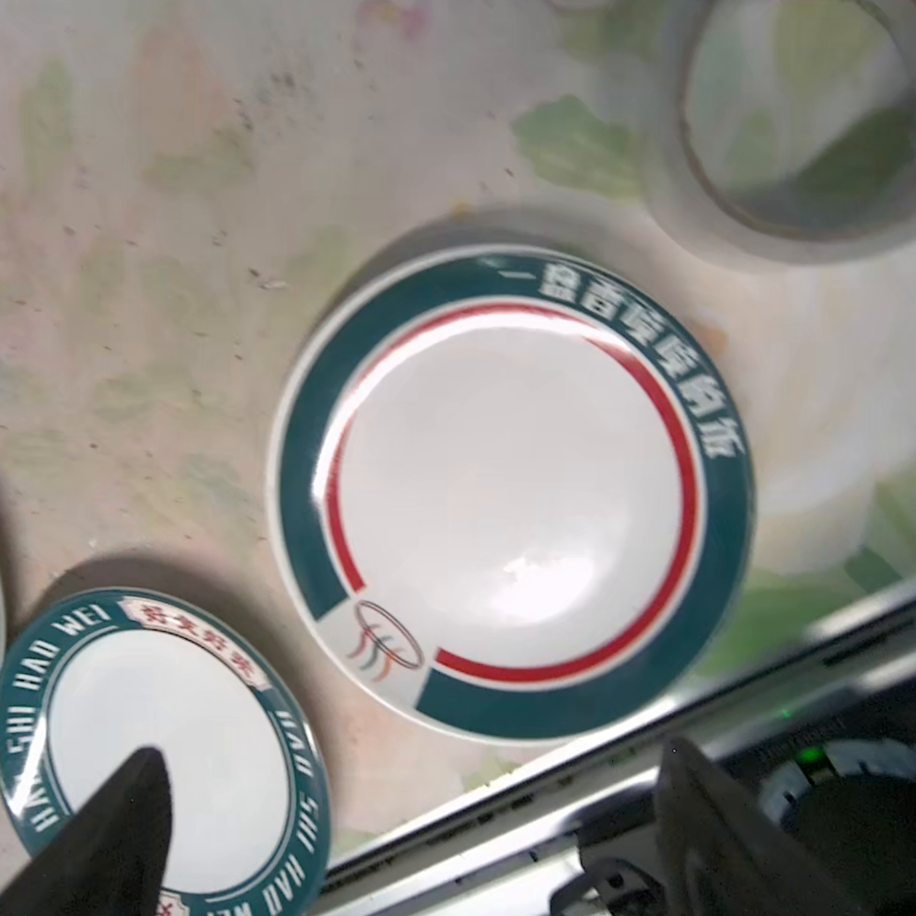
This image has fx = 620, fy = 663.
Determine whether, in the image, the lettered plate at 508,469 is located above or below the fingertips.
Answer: above
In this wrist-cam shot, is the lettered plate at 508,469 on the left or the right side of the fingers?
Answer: right
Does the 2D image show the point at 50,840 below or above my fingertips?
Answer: below
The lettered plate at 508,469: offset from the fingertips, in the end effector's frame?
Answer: right by 4.5 centimeters, down by 4.1 centimeters, forward by 15.0 centimeters
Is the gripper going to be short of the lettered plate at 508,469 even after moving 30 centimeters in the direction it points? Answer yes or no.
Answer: no
